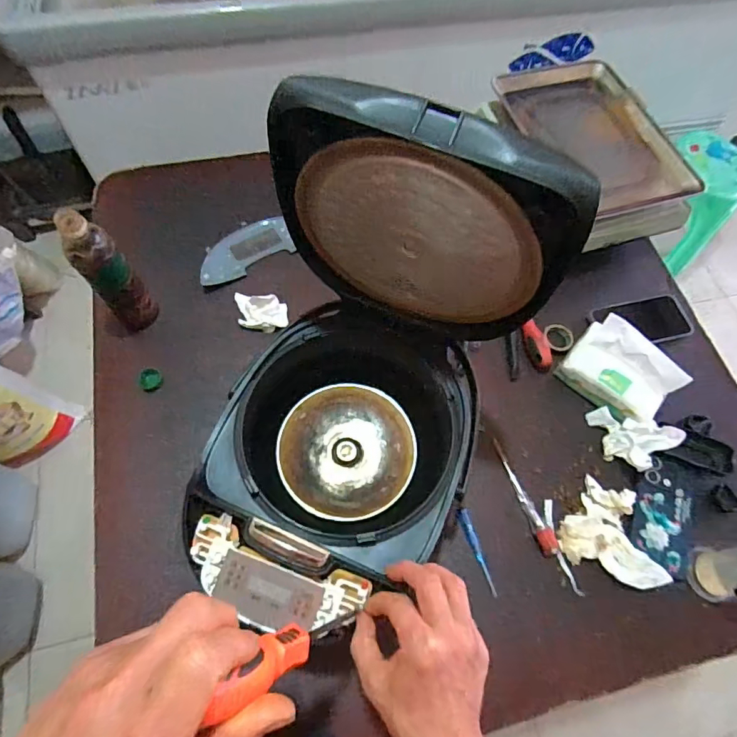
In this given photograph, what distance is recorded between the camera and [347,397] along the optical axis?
0.641 meters

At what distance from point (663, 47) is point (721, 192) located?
2.285ft

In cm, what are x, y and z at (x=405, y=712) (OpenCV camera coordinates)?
(2.8, 25.7, 35.8)

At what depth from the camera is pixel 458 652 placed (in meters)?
0.370

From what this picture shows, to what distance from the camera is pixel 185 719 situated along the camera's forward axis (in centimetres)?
19.9

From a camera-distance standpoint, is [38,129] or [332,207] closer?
[332,207]

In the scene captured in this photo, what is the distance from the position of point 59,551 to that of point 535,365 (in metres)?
1.411

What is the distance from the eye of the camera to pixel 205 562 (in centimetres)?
43.7

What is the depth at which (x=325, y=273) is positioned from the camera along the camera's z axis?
53.7cm

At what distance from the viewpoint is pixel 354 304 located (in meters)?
0.568

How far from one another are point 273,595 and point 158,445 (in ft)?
1.174

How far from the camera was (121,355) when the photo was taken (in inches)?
27.79

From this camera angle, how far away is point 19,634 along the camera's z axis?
3.726 feet

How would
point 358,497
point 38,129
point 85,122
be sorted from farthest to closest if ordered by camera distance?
point 38,129, point 85,122, point 358,497

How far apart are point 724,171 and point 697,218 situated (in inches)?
5.87

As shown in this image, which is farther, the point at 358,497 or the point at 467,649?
the point at 358,497

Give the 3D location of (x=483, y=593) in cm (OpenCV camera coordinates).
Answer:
(14.7, 28.8, 61.1)

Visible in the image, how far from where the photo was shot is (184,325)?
766mm

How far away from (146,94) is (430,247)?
112.9 centimetres

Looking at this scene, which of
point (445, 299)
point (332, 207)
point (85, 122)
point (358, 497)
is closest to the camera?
point (332, 207)

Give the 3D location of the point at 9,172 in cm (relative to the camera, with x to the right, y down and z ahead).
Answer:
(-120.7, -65.9, 160.6)

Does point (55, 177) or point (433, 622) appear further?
point (55, 177)

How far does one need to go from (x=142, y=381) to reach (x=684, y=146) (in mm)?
1670
